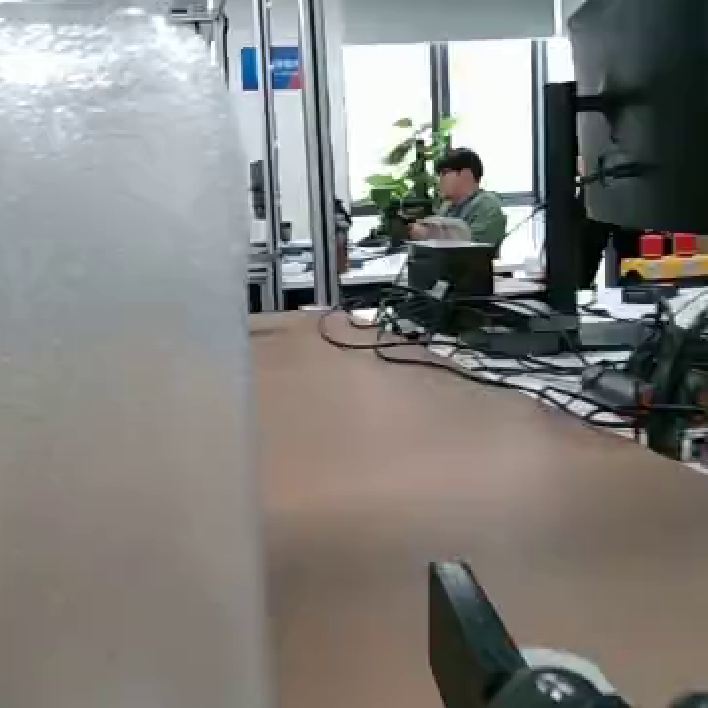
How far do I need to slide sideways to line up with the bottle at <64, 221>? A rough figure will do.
For the bottle at <64, 221>: 3 centimetres to the left.
